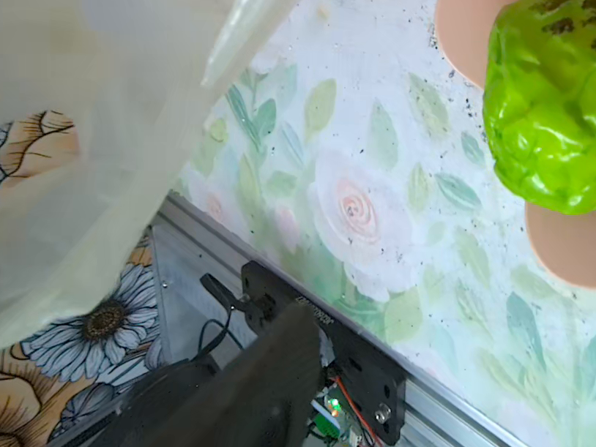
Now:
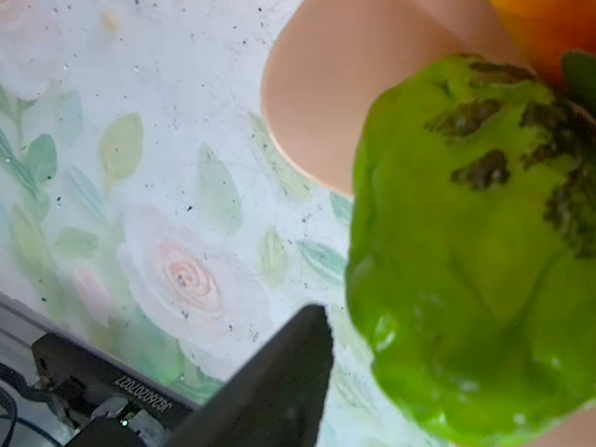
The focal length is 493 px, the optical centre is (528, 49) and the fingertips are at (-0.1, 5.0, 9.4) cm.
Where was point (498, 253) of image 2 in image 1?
[567, 64]
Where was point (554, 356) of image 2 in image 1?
[595, 117]
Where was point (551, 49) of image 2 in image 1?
out of view
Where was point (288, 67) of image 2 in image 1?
out of view
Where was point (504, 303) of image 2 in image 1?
[570, 89]
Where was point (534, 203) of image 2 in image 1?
[587, 40]
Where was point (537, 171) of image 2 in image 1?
[590, 27]
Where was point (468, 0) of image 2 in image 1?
out of view
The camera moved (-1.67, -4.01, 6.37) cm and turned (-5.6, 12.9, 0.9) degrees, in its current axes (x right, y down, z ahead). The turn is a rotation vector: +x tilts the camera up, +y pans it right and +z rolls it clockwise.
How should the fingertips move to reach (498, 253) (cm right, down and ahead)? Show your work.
Match in image 1: (567, 64)
Lens distortion: small
With the camera's turn undone = (567, 64) rotated by (5.6, -12.9, -0.9) degrees = (455, 16)
Disparity in y = 16 − 253 = -237 px
Pixels from centre = 16 − 49 = -33 px
Depth = (focal length × move down − pixels from centre × move ahead) ÷ disparity = (493 × (-4.01) − (-33) × 6.37) ÷ (-237) = (-1976.93 − (-210.21)) ÷ (-237) = -1766.72 ÷ (-237) = 7.5 cm
Right of the camera ≈ -0.5 cm
Down from the camera ≈ 2.9 cm
Offset = (right, down, depth) − fingertips = (-0.5, 2.9, 7.5) − (-0.1, 5.0, 9.4) = (-0.4, -2.1, -1.9) cm
If I closed now, would that point be between the fingertips? no
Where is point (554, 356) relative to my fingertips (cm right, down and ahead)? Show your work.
Match in image 1: (595, 117)
Lens distortion: small
With the camera's turn undone = (595, 117) rotated by (5.6, -12.9, -0.9) degrees = (484, 68)
Disparity in y = 68 − 356 = -288 px
Pixels from centre = 68 − 49 = 19 px
Depth = (focal length × move down − pixels from centre × move ahead) ÷ disparity = (493 × (-4.01) − 19 × 6.37) ÷ (-288) = (-1976.93 − 121.03) ÷ (-288) = -2097.96 ÷ (-288) = 7.3 cm
Right of the camera ≈ 0.4 cm
Down from the camera ≈ 4.2 cm
Offset = (right, down, depth) − fingertips = (0.4, 4.2, 7.3) − (-0.1, 5.0, 9.4) = (0.5, -0.8, -2.1) cm
If I closed now, would that point be between the fingertips? maybe
